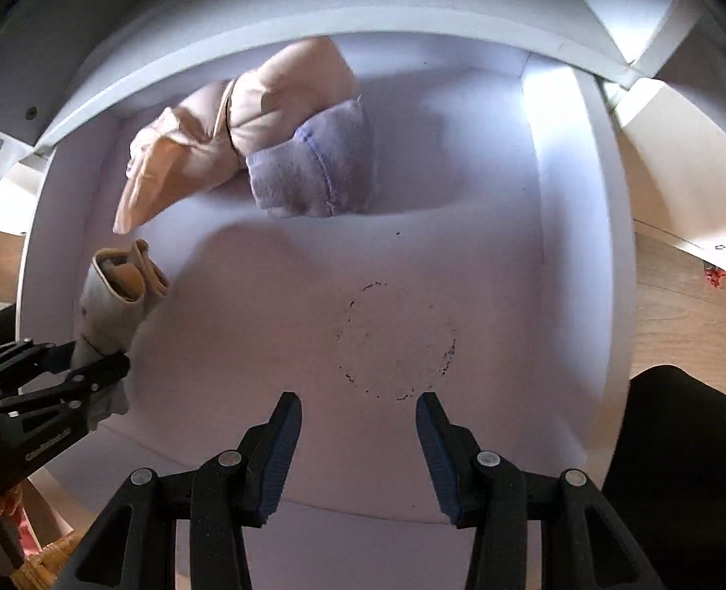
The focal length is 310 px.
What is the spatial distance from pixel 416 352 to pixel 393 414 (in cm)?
4.0

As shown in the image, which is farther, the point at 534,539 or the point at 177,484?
the point at 534,539

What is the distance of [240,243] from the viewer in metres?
0.199

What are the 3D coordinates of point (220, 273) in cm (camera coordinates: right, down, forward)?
(-9.9, -1.6, 19.9)

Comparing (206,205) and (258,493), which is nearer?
(258,493)

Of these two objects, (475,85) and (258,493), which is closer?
(258,493)

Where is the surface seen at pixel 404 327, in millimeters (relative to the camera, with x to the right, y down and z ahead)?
(24, 19, 178)

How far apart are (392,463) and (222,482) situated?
13.1cm

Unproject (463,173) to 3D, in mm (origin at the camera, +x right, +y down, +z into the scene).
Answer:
(67, -81, 186)

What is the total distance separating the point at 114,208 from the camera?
0.225 meters

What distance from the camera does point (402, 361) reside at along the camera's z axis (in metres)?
0.176

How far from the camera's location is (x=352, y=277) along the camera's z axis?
0.186 metres

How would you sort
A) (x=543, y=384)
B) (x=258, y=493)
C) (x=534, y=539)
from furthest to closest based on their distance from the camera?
1. (x=543, y=384)
2. (x=534, y=539)
3. (x=258, y=493)

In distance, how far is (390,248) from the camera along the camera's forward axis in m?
0.185

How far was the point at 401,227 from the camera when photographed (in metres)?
0.186

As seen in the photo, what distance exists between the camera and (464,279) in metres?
0.177

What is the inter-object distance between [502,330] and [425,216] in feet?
0.276

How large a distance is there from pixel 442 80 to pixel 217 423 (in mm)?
310

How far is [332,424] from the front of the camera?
176 mm

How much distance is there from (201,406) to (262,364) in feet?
0.207

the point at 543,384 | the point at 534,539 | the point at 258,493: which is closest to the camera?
the point at 258,493

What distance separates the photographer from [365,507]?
0.165 m

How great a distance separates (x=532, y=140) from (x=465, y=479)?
0.730 feet
